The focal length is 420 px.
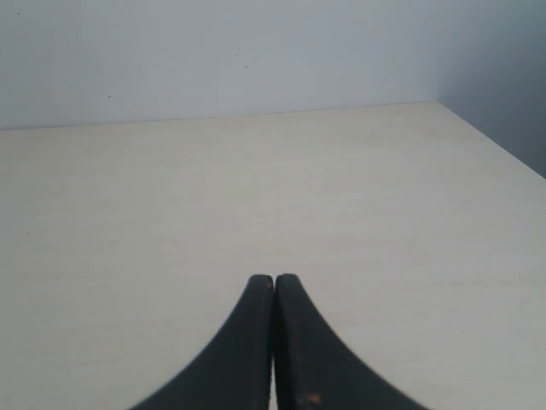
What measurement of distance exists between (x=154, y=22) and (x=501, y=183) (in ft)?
1.551

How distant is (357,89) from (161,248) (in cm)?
41.0

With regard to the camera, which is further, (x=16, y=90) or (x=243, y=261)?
(x=16, y=90)

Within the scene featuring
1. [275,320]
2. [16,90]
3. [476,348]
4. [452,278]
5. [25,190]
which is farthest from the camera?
[16,90]

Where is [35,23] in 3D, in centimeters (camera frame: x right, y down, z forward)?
(-29.9, -21.0, 53.8)

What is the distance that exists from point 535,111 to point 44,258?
2.531 feet

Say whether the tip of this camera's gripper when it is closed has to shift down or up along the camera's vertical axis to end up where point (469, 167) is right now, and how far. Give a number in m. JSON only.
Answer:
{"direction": "up", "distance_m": 0.058}

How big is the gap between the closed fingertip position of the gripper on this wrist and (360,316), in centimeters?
23.1

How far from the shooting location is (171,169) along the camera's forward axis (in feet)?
1.696

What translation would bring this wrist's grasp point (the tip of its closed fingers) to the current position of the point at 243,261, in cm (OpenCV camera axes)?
(-2.5, 3.4, 26.1)

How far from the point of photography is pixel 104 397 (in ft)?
0.911

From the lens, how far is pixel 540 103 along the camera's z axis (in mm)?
724

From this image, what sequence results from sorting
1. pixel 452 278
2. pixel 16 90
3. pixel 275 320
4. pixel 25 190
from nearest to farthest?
pixel 275 320
pixel 452 278
pixel 25 190
pixel 16 90

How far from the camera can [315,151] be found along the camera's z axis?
1.815ft

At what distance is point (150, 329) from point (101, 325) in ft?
0.125

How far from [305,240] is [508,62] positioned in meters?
0.496

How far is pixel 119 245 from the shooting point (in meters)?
0.402

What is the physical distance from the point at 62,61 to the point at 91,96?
58 mm

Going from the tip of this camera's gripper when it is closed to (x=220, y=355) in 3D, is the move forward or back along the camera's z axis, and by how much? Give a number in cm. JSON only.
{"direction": "back", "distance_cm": 4.4}

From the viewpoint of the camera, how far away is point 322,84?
64.4 centimetres

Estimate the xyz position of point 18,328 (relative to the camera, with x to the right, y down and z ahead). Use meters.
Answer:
(-0.193, 0.106, 0.323)

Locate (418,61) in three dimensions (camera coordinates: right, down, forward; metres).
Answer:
(0.224, -0.194, 0.645)

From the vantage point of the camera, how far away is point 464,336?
1.031 feet

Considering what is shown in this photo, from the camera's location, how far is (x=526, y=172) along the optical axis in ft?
1.650

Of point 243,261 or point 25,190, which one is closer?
point 243,261

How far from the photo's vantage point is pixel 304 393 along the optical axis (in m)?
0.065

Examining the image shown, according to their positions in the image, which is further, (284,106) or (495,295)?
(284,106)
